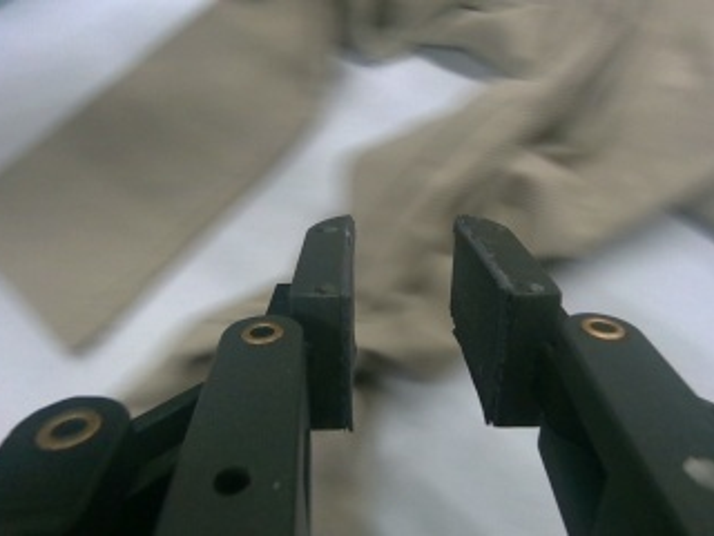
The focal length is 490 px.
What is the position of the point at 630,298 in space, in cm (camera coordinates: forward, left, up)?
(15.0, -8.6, -0.9)

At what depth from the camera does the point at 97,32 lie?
268 mm

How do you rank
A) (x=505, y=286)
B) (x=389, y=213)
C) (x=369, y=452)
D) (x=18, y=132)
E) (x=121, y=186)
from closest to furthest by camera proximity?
(x=505, y=286), (x=369, y=452), (x=389, y=213), (x=121, y=186), (x=18, y=132)

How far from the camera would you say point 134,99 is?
235 mm

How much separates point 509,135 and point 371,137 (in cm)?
5.7

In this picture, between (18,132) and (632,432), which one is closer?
(632,432)

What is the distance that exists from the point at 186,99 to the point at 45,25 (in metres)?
0.126

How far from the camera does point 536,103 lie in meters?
0.168

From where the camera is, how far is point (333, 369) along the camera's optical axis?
0.250ft

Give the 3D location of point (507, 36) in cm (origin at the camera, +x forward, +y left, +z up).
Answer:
(18.8, -5.9, 9.1)

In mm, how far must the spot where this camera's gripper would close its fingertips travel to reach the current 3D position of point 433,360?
44

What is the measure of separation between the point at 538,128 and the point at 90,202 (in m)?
0.182

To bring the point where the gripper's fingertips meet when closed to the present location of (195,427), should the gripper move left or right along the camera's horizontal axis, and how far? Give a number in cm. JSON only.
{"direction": "left", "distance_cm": 3.0}

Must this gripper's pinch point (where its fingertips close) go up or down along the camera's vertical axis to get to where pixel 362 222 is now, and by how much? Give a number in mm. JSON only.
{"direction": "up", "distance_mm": 23}

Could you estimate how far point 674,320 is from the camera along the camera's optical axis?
14.5 cm

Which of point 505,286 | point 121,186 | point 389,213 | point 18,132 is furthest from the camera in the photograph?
point 18,132

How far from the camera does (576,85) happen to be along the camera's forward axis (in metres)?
0.168

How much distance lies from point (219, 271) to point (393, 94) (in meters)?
0.105

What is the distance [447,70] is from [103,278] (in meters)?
0.165

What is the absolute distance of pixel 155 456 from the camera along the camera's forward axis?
0.063 m

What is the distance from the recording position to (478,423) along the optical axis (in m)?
0.140

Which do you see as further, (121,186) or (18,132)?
(18,132)

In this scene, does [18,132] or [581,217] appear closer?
[581,217]

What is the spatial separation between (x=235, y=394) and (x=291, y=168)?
14.9cm

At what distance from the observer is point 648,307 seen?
0.486 feet

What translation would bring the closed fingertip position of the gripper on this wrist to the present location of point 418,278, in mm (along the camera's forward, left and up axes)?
(50, -9, 3)

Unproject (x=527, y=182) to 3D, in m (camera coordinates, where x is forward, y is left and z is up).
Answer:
(0.161, -0.057, 0.029)
